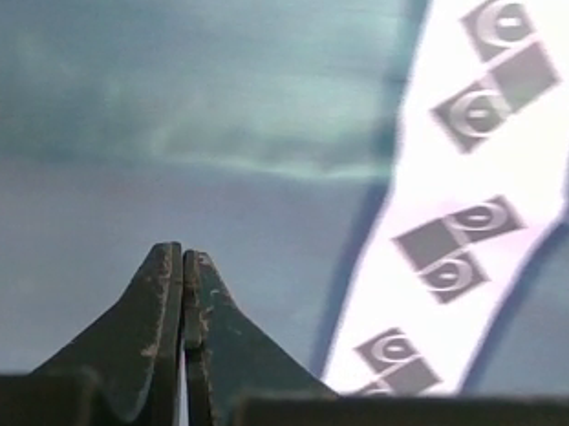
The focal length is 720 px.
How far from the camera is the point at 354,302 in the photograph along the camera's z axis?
0.214m

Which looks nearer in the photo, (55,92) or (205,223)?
(55,92)

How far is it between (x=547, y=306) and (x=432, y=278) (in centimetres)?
3.9

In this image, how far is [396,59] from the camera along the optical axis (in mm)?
176

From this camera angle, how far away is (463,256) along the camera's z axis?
211 millimetres

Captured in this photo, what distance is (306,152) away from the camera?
186 mm

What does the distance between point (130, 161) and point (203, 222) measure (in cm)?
2.7

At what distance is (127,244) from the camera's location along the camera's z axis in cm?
19.2

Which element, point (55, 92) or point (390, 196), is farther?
point (390, 196)

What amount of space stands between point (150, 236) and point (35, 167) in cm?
3.6

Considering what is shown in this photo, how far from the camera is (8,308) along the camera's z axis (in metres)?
0.198

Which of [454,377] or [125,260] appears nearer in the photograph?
[125,260]

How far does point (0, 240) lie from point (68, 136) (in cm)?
3.7

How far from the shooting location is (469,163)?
19.4cm

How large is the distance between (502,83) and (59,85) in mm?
109

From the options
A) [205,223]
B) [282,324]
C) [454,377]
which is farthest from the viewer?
[454,377]

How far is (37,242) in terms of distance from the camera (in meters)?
0.188

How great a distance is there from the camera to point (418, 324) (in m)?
0.222

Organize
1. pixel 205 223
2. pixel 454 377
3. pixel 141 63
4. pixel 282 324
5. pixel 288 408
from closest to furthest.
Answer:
pixel 288 408 → pixel 141 63 → pixel 205 223 → pixel 282 324 → pixel 454 377

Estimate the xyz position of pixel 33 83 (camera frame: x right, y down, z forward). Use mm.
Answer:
(-60, -31, 165)

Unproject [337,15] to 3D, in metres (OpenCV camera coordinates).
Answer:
(0.012, -0.046, 0.168)

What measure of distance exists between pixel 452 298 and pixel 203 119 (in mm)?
94

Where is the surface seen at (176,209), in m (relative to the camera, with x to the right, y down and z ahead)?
(-0.029, -0.001, 0.189)
